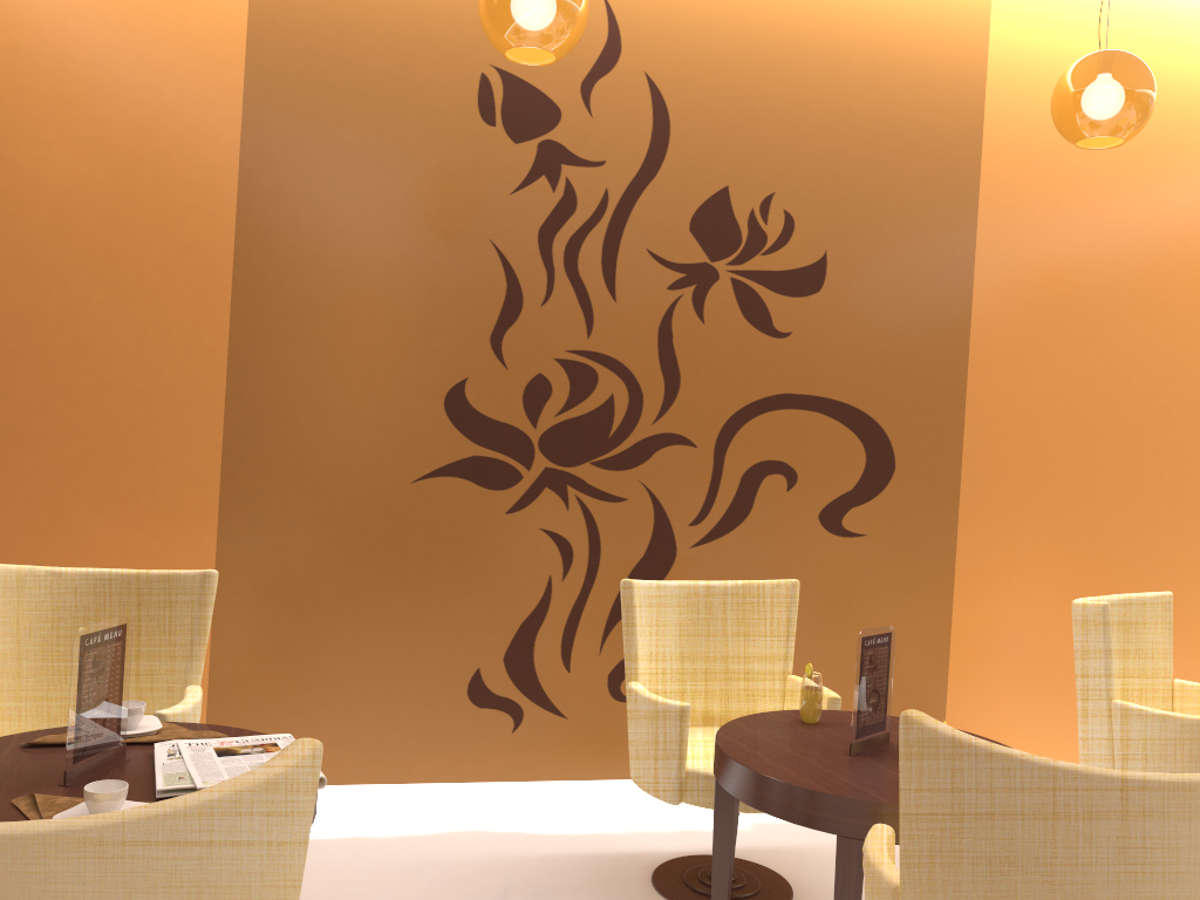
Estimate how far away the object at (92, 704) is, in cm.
230.2
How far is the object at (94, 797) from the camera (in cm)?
200.8
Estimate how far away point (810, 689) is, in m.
3.079
